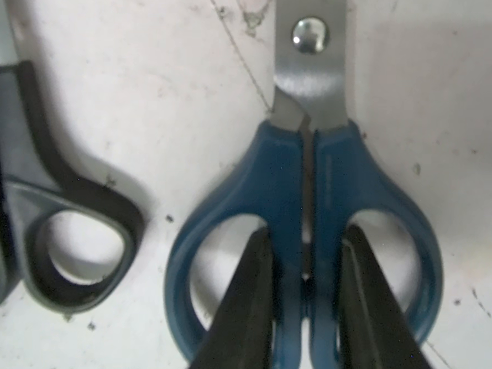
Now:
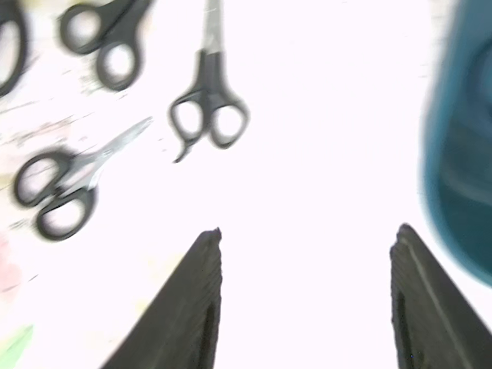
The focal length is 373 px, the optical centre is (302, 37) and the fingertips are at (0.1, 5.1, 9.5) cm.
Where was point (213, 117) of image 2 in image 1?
[36, 239]
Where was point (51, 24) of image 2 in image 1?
out of view
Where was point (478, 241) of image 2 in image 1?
out of view
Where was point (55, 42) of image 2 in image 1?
out of view
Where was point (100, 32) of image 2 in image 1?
out of view
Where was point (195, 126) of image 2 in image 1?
out of view
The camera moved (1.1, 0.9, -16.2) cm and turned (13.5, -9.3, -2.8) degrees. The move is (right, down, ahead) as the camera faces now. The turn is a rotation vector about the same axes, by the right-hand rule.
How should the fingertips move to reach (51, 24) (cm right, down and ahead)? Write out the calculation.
Same point in image 1: out of view, so can't triangulate
Depth by eye ≈ 26.3 cm
Right of the camera ≈ -17.8 cm
Down from the camera ≈ -0.8 cm
From the fingertips = (right, down, depth) - fingertips = (-17.8, -0.8, 26.3) - (0.1, 5.1, 9.5) = (-17.9, -5.9, 16.8) cm
Is that point where the fingertips would close? no
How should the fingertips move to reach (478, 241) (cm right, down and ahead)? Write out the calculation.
Same point in image 1: out of view, so can't triangulate
Depth by eye ≈ 19.0 cm
Right of the camera ≈ 9.0 cm
Down from the camera ≈ 9.7 cm
From the fingertips = (right, down, depth) - fingertips = (9.0, 9.7, 19.0) - (0.1, 5.1, 9.5) = (8.9, 4.6, 9.5) cm
Is that point where the fingertips would close? no
